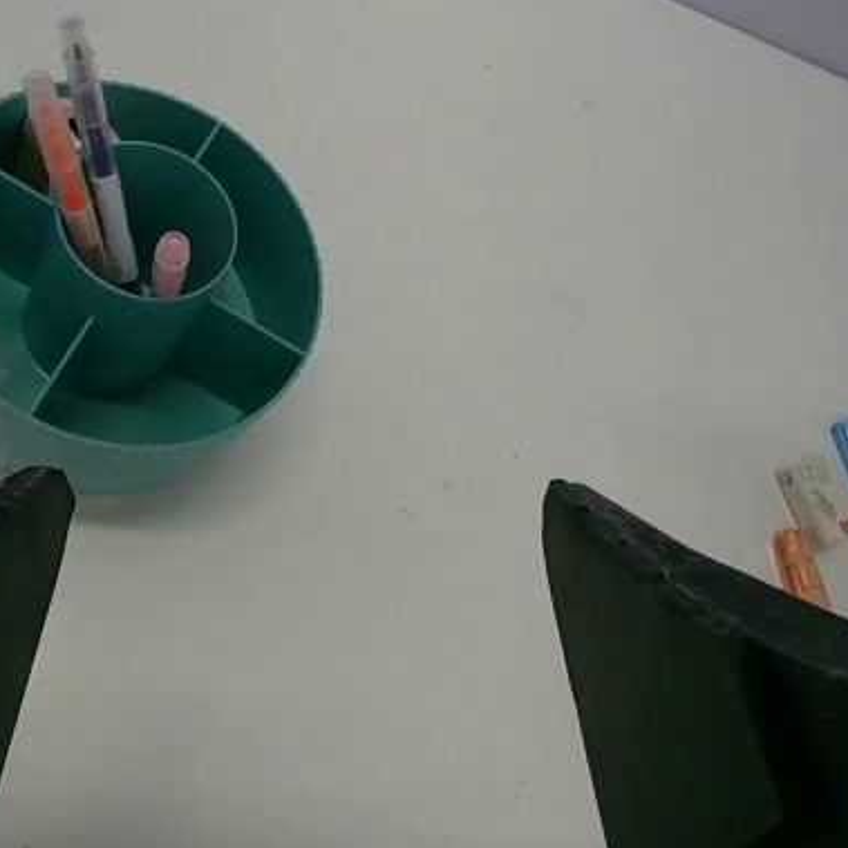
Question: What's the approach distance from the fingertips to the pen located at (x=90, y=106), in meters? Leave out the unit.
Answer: 0.16

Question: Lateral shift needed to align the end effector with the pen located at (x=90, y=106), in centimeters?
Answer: left by 7

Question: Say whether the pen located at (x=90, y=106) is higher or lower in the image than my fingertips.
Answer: higher

